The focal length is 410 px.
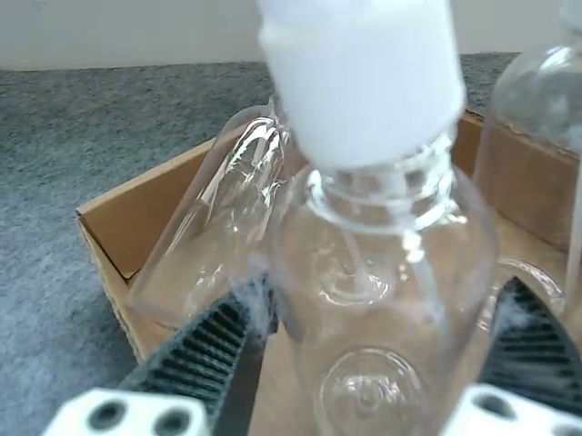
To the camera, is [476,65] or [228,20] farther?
[228,20]

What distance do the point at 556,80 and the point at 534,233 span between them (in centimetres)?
9.9

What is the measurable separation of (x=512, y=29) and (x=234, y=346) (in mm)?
299

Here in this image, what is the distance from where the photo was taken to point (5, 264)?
0.207m

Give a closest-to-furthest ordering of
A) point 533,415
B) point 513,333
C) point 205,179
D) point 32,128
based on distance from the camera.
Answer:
point 533,415, point 513,333, point 205,179, point 32,128

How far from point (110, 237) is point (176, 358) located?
96 millimetres

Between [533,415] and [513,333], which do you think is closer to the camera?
[533,415]

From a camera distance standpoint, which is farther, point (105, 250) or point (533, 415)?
point (105, 250)

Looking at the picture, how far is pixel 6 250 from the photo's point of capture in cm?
21.5

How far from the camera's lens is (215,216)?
0.168 m

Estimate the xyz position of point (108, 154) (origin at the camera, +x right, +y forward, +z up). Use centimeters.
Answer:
(-11.7, 26.6, 4.1)

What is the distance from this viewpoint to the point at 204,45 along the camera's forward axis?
342 millimetres

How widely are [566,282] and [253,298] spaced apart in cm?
12.4

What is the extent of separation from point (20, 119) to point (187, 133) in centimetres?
15.1

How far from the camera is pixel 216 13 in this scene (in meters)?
0.320

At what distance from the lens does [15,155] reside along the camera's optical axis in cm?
28.1

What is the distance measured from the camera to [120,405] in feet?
0.248

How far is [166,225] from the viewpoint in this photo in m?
0.180

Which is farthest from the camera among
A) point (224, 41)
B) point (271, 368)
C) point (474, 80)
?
point (224, 41)

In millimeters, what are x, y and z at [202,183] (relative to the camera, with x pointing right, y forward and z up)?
(-37, 170, 14)

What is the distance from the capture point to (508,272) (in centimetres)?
16.1

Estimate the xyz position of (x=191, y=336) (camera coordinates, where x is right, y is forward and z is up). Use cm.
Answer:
(-2.3, 9.6, -2.8)
